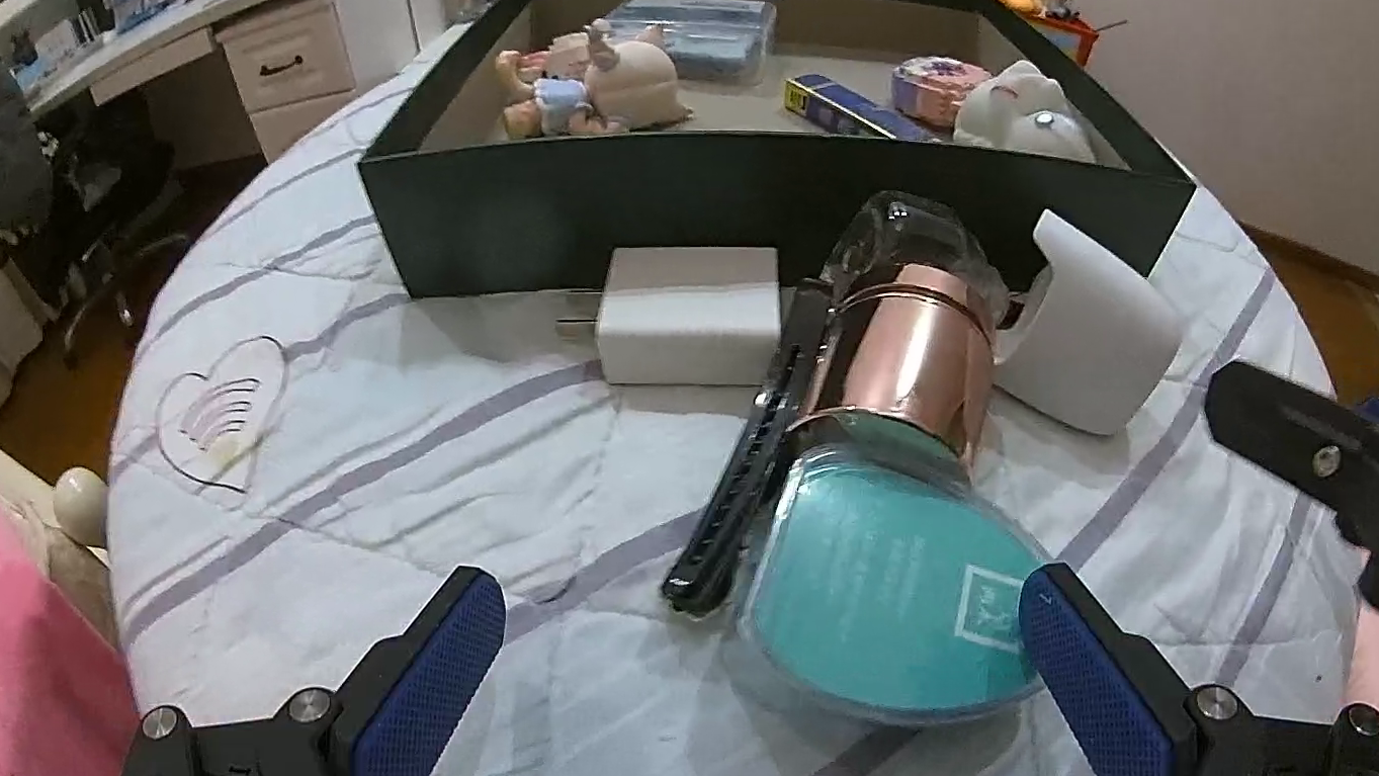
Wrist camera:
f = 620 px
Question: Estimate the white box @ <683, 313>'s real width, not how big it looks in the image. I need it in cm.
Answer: 4.9 centimeters

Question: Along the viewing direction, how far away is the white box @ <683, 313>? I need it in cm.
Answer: 16.6 centimeters

